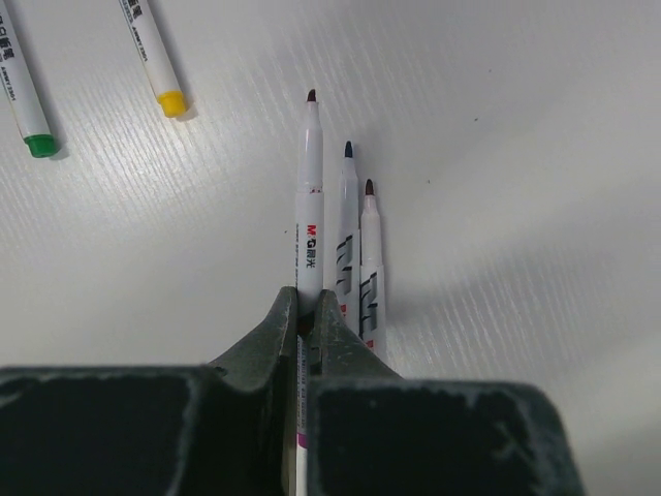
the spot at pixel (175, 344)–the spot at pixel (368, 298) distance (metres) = 0.091
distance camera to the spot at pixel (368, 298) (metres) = 0.176
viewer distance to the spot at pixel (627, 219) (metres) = 0.169
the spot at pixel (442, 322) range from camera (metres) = 0.179
